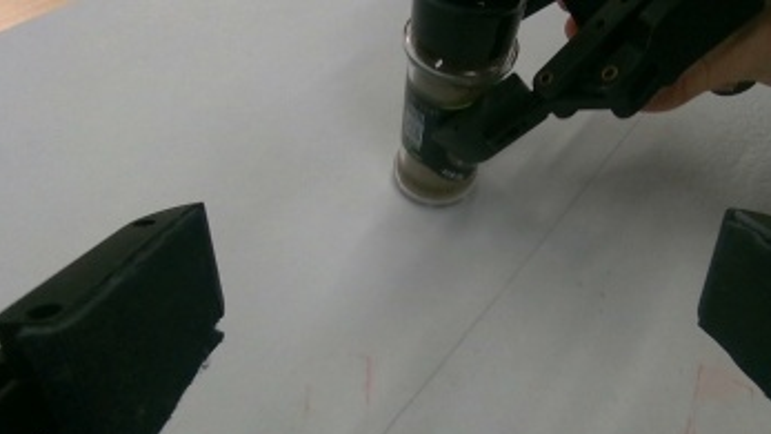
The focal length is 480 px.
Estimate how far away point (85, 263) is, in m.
0.065
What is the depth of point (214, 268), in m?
0.084
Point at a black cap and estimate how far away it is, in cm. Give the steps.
Pixel: (461, 27)
Endpoints: (412, 34), (514, 34)
Size in the image = 514 - 412 = 102 px
Physical size ≈ 3.4 cm
Depth = focal length * physical size / size in the image = 480 * 3.4 / 102 = 16.0 cm
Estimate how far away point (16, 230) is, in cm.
20.2
